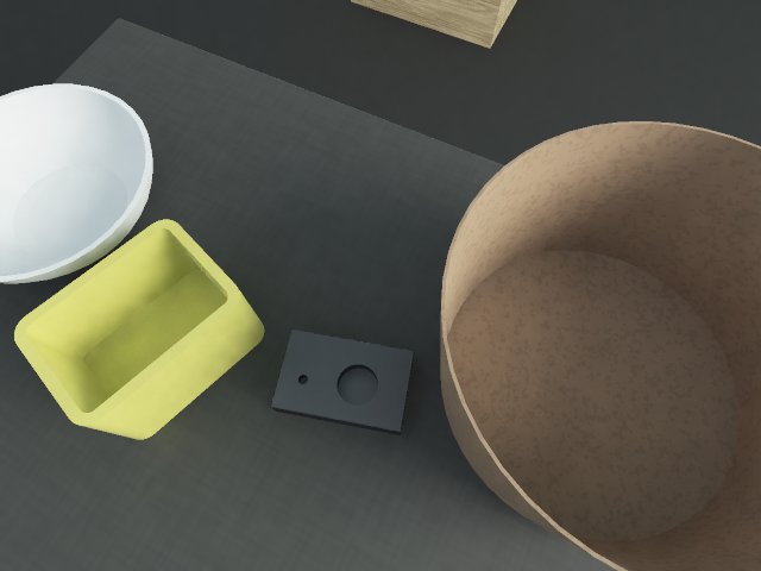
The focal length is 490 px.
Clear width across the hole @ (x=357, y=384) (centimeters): 2
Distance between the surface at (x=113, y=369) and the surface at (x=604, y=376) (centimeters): 26
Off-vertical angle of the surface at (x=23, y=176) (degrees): 53
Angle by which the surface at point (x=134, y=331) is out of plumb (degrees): 90
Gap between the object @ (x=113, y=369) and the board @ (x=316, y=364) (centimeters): 2
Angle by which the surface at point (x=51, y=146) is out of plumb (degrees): 46
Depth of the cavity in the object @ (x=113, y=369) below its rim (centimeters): 5
